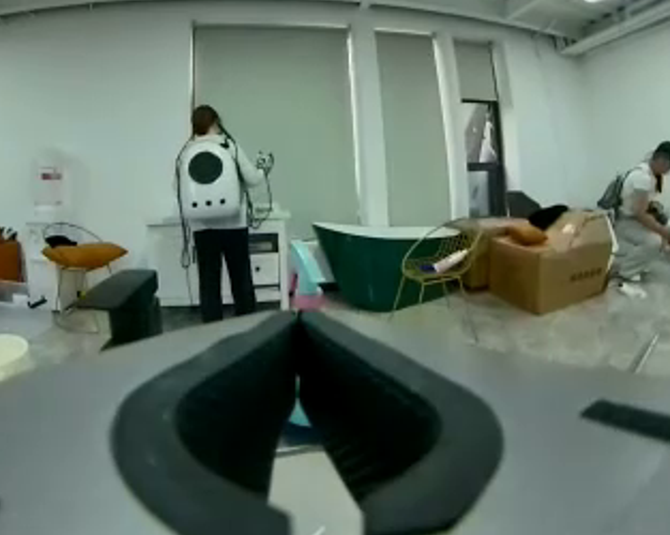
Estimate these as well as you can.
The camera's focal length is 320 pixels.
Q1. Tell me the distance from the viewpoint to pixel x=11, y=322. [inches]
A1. Approximately 61.8 inches.

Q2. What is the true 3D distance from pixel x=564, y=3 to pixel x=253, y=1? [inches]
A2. Roughly 131.6 inches in a straight line.

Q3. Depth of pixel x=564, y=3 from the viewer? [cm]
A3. Approximately 235.4 centimeters.

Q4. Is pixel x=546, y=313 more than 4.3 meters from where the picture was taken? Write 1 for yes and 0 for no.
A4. 0

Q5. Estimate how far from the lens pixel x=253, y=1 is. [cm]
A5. Roughly 212.6 centimeters.

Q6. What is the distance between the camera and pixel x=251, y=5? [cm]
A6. Its depth is about 213.2 centimeters.

